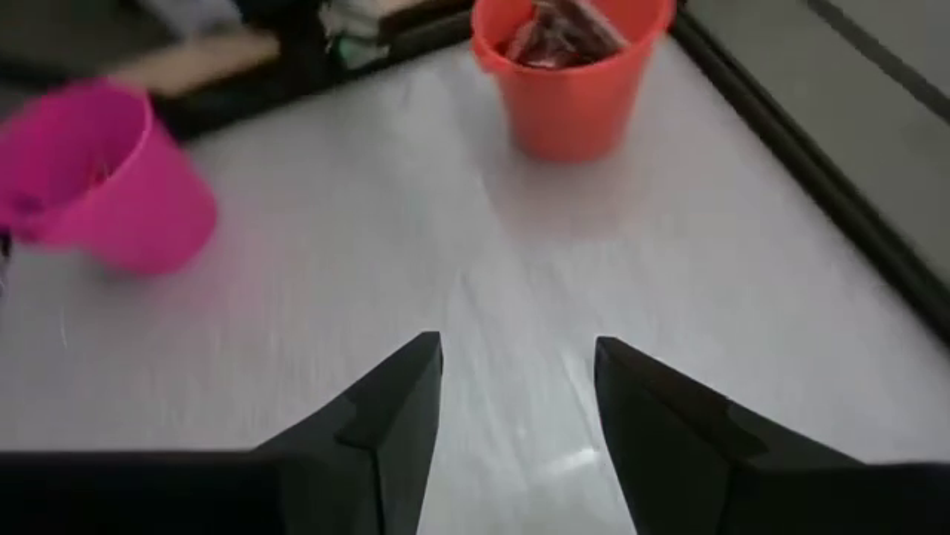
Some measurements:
If I wanted my jaws lined up with the pink bucket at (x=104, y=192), how far would I slide sideways? No need to be exact.
Left 280 millimetres
What's the range from the camera to the pink bucket? No need to be exact.
344 millimetres
